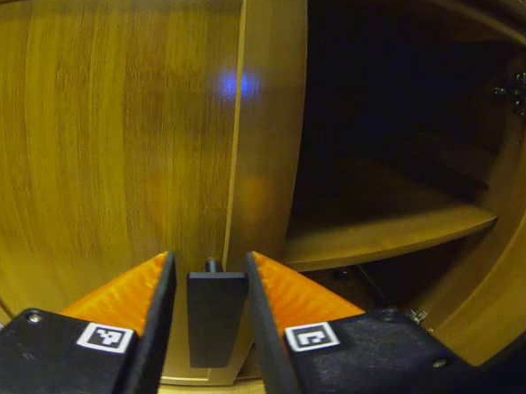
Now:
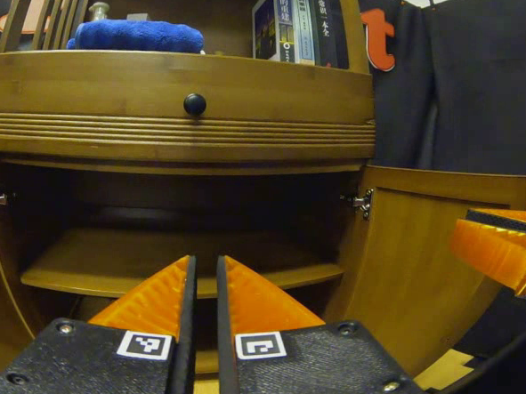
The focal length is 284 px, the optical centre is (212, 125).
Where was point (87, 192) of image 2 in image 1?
hidden
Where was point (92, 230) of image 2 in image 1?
hidden
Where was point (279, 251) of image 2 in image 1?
[392, 187]
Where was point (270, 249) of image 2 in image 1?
[377, 184]
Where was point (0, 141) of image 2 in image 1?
out of view
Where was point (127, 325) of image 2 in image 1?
on the gripper
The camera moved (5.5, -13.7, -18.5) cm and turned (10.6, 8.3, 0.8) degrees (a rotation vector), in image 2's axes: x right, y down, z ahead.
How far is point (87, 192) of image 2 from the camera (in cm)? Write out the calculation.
Same point in image 1: hidden, so can't triangulate
Depth by eye ≈ 63.1 cm
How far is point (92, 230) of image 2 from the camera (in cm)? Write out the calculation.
Same point in image 1: hidden, so can't triangulate
Depth by eye ≈ 55.9 cm
